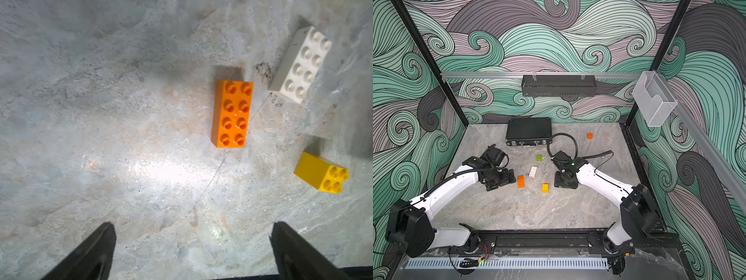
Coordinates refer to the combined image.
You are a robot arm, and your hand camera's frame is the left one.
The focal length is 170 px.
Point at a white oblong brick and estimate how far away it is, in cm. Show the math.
Pixel: (299, 64)
Opposite edges: (284, 55), (317, 72)
Apparent span = √((317 − 284)² + (72 − 55)²) = 37 px
Physical span ≈ 3.7 cm
Distance = focal length × physical span / apparent span = 170 × 3.7 / 37 = 17.0 cm
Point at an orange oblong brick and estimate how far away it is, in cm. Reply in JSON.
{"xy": [232, 114], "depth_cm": 16.9}
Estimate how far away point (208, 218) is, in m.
0.222
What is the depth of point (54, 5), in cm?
13.0
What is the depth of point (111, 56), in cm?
14.7
